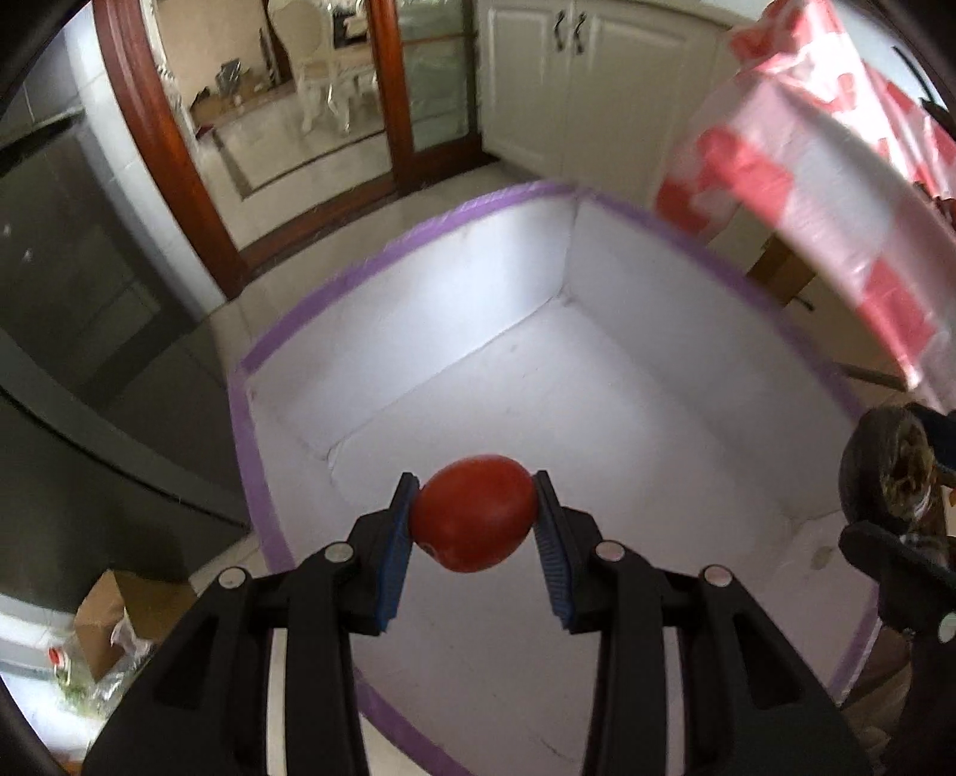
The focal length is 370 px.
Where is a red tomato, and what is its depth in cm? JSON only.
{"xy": [476, 510], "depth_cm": 9.4}
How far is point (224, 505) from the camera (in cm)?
54.5
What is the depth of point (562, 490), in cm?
22.2
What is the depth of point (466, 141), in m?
1.187
